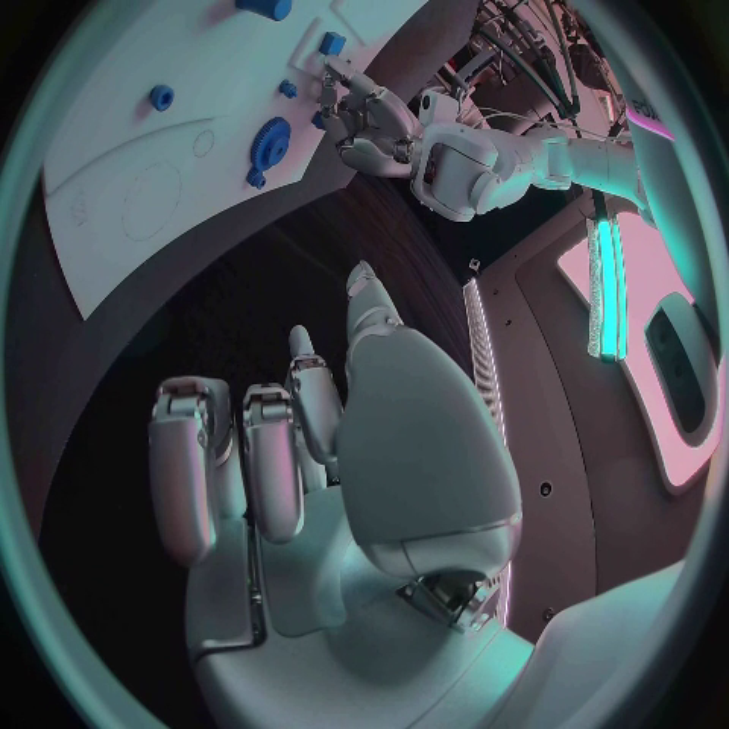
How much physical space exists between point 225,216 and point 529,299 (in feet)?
8.289

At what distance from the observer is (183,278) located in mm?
220

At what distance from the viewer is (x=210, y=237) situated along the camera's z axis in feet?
0.745

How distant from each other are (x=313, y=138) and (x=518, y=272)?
2745 mm

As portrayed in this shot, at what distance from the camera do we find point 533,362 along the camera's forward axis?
139.4 centimetres

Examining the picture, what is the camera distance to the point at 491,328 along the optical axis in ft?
6.402

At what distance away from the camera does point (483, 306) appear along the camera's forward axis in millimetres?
2217

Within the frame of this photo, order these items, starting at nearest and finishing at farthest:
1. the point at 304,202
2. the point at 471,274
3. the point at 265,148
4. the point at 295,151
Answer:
the point at 265,148 → the point at 295,151 → the point at 304,202 → the point at 471,274

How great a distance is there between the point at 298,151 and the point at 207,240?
185 millimetres

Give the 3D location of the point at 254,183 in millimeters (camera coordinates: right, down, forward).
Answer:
(-138, -193, 209)

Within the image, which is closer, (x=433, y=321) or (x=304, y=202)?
(x=304, y=202)

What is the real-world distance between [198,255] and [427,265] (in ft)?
6.263

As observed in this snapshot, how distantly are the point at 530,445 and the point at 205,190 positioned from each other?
6.005 ft

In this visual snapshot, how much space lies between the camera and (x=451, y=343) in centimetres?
153.2

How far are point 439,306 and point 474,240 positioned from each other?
59.77 inches

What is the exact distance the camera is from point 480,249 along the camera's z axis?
7.839ft

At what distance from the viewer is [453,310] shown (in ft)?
6.252

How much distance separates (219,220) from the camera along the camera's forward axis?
223 mm

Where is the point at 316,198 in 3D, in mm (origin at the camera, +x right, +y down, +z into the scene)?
(-125, -399, 526)

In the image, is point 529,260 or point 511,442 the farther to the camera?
point 529,260

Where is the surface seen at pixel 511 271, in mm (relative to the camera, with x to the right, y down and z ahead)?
(1958, -966, 2087)

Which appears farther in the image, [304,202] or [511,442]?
[511,442]

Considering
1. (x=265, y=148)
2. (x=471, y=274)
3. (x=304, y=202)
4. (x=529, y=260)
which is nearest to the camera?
(x=265, y=148)
